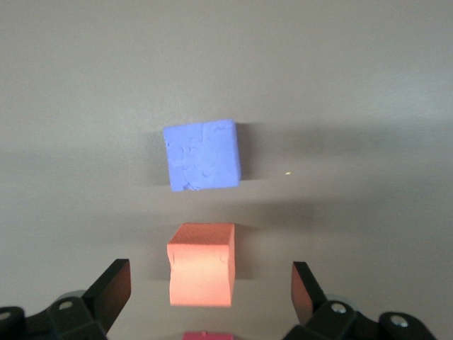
Q: Find the distance between the orange block near [202, 273] and the purple-blue cube near [202, 155]. Use cm. Tell me briefly.
A: ~11.0cm
Q: the purple-blue cube near [202, 155], width
Use cm. Answer in a sentence.
A: My estimate is 6.3cm.
